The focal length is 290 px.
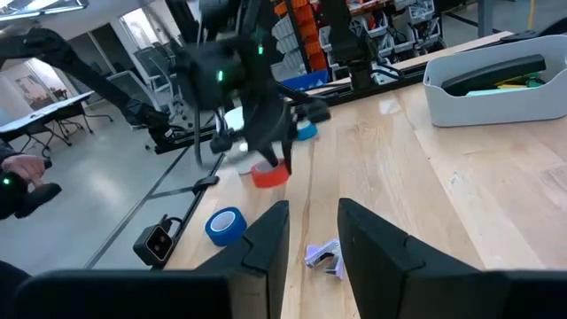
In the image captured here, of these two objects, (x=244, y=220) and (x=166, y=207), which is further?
(x=166, y=207)

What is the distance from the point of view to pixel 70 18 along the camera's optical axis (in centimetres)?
444.2

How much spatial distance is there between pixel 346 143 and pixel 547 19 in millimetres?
3654

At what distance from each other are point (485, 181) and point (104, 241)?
2571 mm

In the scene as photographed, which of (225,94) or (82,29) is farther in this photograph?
(82,29)

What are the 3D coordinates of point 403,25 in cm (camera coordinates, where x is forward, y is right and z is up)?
(208.0, 86.8, 99.2)

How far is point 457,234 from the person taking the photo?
12.57 inches

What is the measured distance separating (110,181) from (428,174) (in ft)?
11.930

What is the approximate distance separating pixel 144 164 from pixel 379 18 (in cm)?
289.3

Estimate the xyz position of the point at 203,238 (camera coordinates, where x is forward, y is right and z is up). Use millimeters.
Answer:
(469, -134, -128)

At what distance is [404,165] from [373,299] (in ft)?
1.344

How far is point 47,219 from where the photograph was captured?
2.979 metres

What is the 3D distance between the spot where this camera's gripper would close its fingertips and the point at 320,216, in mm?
319

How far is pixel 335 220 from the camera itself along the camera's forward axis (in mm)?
402

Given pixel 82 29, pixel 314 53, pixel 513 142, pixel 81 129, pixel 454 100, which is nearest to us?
pixel 513 142

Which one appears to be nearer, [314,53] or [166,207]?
[166,207]

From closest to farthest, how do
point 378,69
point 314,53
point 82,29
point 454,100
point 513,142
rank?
point 513,142
point 454,100
point 378,69
point 314,53
point 82,29

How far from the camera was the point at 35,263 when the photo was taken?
7.579 ft

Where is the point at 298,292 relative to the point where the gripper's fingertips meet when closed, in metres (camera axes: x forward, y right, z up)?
(0.218, 0.005, -0.133)

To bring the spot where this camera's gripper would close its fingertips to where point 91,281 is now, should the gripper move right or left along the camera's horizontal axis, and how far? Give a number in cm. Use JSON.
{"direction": "left", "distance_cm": 3.4}

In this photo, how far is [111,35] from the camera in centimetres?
466.3

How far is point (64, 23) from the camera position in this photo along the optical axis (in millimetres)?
4463

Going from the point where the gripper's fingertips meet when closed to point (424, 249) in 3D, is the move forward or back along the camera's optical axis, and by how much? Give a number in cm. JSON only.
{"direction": "back", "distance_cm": 4.3}

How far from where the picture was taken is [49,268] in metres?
2.173

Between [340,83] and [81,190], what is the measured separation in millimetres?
3677

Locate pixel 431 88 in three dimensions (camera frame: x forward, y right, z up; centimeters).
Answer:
(46.0, 23.7, 11.7)

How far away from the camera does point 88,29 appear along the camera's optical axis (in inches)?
179.03
